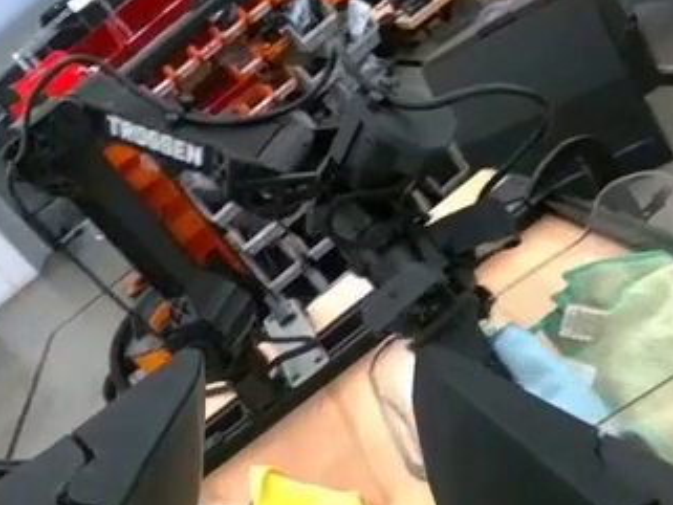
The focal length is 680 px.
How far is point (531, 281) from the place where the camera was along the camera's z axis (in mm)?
682

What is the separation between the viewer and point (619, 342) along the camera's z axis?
488 millimetres

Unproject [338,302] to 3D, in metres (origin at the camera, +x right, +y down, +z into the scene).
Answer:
(-0.001, 0.064, 0.871)

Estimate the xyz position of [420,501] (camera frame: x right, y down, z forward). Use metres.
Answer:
(0.064, 0.197, 0.546)

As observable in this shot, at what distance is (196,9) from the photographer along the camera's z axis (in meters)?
2.18

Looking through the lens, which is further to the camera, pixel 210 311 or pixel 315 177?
pixel 210 311

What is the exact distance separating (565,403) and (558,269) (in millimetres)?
223

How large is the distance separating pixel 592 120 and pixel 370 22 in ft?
2.54

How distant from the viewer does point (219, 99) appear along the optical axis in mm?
2339

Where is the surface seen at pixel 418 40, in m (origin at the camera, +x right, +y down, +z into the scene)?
(0.263, -0.709, 2.335)

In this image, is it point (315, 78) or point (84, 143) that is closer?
point (84, 143)

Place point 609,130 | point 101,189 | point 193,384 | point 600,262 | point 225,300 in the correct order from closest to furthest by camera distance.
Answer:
1. point 193,384
2. point 600,262
3. point 101,189
4. point 225,300
5. point 609,130

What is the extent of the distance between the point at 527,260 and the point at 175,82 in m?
1.79

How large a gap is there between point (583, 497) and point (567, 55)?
6.870ft

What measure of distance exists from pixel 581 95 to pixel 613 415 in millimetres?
1724

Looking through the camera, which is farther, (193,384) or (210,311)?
(210,311)

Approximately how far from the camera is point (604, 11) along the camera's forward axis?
6.391 feet

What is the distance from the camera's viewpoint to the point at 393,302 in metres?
0.44

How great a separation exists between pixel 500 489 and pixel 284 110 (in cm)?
50.2

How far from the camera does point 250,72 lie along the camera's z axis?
7.559 feet

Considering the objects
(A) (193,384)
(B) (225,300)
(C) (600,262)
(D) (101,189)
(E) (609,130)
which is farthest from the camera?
(E) (609,130)

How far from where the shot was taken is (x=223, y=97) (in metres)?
2.33

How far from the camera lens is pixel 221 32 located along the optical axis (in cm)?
221.3
